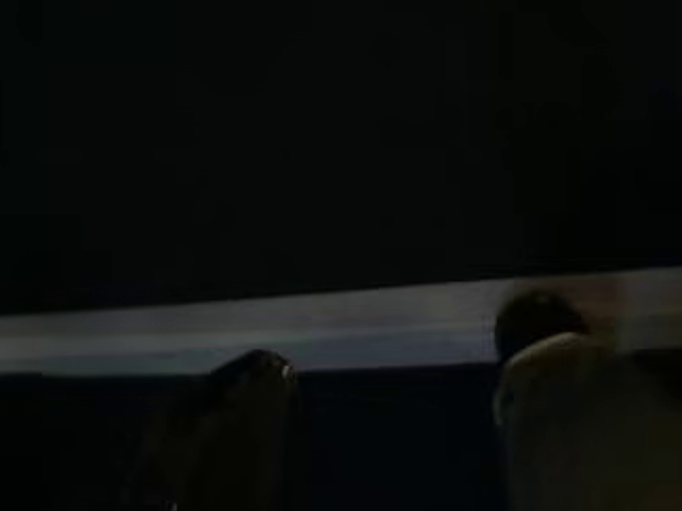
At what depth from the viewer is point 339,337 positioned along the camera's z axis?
63.5cm

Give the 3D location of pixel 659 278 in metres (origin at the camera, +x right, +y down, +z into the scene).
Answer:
(0.236, 0.017, 0.608)

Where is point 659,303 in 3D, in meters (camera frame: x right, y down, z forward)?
(0.237, 0.036, 0.611)

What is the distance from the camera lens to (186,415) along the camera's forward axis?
0.293 feet

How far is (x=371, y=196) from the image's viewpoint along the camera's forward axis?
2.028ft

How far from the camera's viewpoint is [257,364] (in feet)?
0.426

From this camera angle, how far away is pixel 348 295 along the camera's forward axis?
2.063ft

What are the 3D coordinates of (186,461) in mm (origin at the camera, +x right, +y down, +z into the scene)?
(-14, 19, 82)

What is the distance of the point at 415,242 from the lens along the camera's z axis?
61.8 cm

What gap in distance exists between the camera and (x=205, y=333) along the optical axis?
644 millimetres

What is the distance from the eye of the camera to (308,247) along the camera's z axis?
62.7cm

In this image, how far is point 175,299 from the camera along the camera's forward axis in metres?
0.641
